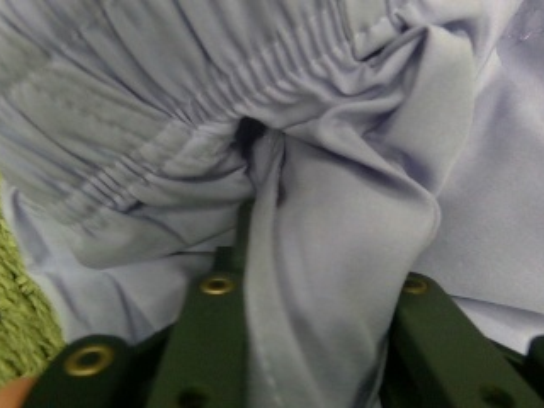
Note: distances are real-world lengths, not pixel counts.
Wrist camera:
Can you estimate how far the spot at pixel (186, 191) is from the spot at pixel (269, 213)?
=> about 0.9 inches
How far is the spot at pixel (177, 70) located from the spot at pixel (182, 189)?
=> about 1.1 inches
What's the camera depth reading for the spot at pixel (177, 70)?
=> about 3.0 inches
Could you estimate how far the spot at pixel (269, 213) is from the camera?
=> about 3.1 inches
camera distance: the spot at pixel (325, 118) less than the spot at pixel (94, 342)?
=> no
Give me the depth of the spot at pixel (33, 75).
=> about 3.0 inches
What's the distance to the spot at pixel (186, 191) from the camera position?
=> about 3.5 inches
